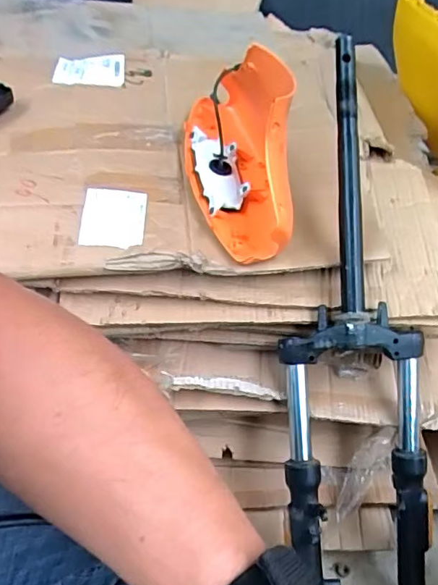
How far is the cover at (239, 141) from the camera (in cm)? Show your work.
Edges: (252, 44), (248, 265)
Real span ≈ 27.4 cm
Apparent span = √((252 − 248)² + (265 − 44)²) = 221 px
Focal length ≈ 520 px
Distance = focal length × real span ÷ apparent span = 520 × 27.4 ÷ 221 = 64.5 cm
